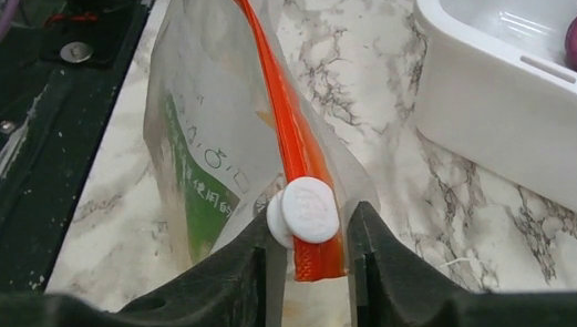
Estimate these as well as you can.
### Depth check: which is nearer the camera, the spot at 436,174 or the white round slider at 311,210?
the white round slider at 311,210

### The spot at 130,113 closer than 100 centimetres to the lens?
yes

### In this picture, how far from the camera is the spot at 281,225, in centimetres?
approximately 12.2 centimetres

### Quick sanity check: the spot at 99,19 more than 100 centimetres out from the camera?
no

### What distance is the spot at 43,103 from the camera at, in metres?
approximately 0.457 metres

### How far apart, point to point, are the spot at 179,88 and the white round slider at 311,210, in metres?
approximately 0.109 metres

